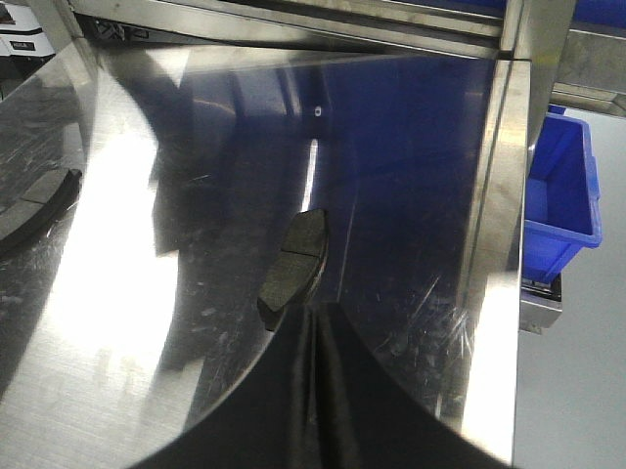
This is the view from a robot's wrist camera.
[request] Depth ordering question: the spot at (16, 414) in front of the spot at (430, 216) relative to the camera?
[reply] Yes.
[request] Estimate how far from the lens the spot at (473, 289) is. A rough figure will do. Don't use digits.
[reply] Three hundred forty-three millimetres.
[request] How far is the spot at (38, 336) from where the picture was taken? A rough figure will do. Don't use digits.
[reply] Three hundred fifty-seven millimetres.
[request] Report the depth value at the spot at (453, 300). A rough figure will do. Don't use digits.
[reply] Three hundred thirty-nine millimetres.
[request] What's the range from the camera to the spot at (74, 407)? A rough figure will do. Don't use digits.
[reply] Three hundred sixteen millimetres.
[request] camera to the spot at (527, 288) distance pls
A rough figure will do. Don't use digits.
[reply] One thousand sixty millimetres.
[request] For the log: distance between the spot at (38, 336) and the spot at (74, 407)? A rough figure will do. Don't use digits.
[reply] Seventy-two millimetres.
